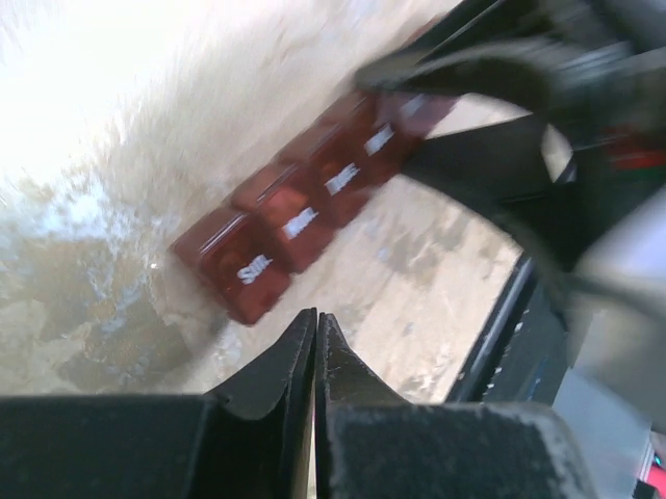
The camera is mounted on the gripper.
If you measured from the camera, would the surface at (435, 313) or the surface at (212, 372) be closer? Use a full sentence. In the comparison between the surface at (435, 313) and the surface at (212, 372), the closer to the camera is the surface at (212, 372).
If you measured from the camera, would the surface at (538, 158) or the surface at (516, 20) be closer? Use a full sentence. In the comparison between the surface at (538, 158) and the surface at (516, 20), the closer to the camera is the surface at (516, 20).
If you measured from the camera, would the surface at (58, 394) or the surface at (515, 120) be closer? Use a full sentence. In the comparison between the surface at (58, 394) and the surface at (515, 120), the closer to the camera is the surface at (58, 394).
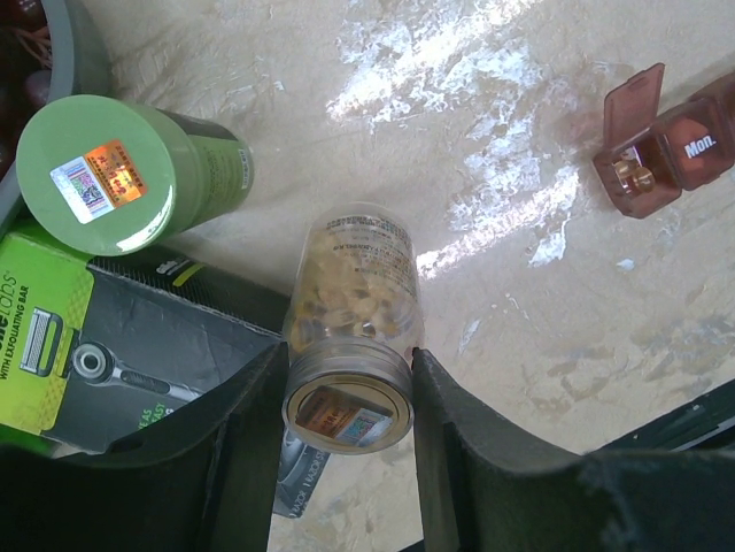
If you measured from the camera, would the surface at (611, 142) or the surface at (338, 252) be closer? Use a full sentence. In the comparison between the surface at (611, 142) and the surface at (338, 252), the closer to the camera is the surface at (338, 252).
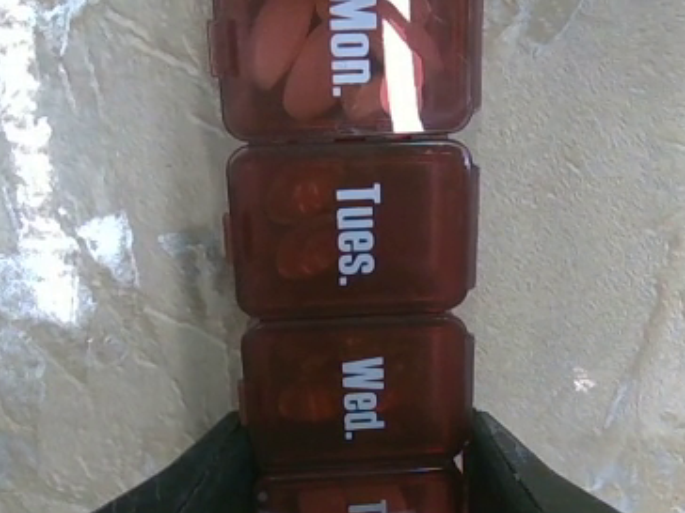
If you measured from the camera, would the surface at (516, 280) or the surface at (55, 40) be closer? Use a full sentence. In the comparison between the surface at (516, 280) and the surface at (55, 40), the closer to the camera is the surface at (55, 40).
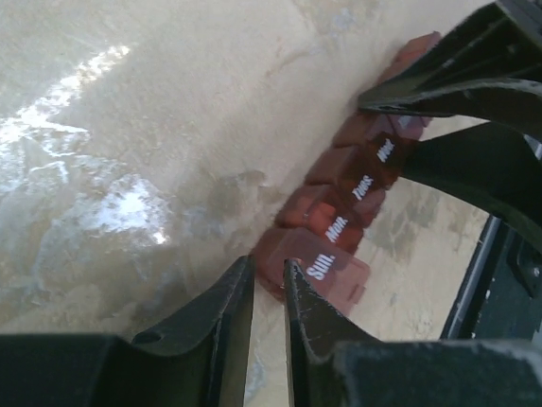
If you measured from the camera, would the surface at (373, 39) or the surface at (267, 309) be closer? Use a full sentence. In the comparison between the surface at (373, 39) and the surface at (267, 309), the closer to the camera is the surface at (267, 309).
